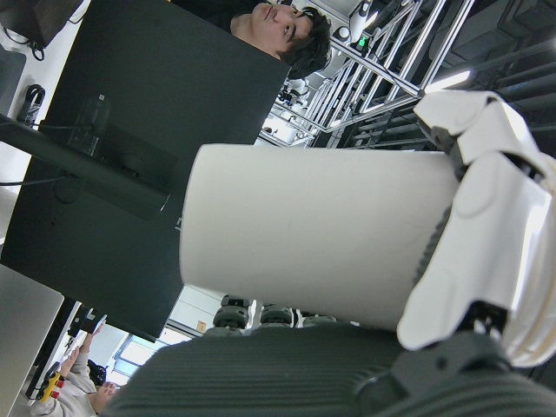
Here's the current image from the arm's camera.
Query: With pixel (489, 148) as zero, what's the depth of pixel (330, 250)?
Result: Depth difference is 3.1 cm.
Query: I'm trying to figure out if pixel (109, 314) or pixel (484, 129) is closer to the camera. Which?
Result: Pixel (484, 129) is in front.
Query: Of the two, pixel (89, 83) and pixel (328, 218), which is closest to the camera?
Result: Closer: pixel (328, 218)
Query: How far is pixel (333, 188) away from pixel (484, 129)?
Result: About 4.6 cm, straight-line.
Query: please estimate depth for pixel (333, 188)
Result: That's 12.7 cm.
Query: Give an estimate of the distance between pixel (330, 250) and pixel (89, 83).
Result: approx 63.1 cm
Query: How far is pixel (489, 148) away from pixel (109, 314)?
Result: They're about 75.3 cm apart.
